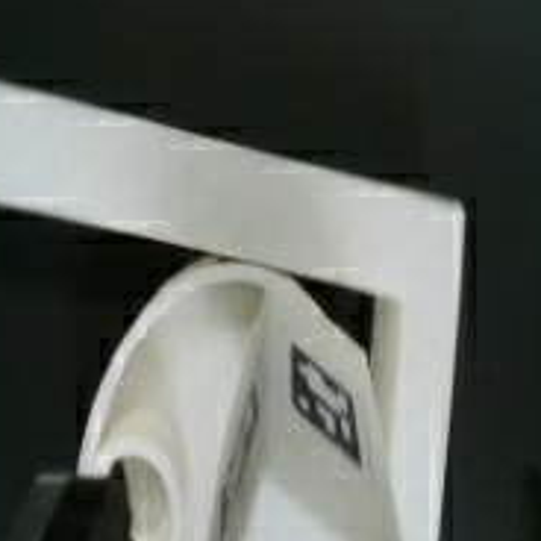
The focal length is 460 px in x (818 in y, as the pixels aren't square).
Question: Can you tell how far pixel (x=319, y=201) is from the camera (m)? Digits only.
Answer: 0.152

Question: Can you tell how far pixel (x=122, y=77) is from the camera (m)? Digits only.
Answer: 0.173

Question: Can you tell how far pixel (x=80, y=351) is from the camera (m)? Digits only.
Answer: 0.176

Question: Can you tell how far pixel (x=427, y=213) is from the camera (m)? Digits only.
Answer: 0.156

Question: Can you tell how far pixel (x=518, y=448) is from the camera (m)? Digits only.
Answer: 0.193

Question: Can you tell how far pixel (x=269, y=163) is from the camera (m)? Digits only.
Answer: 0.149

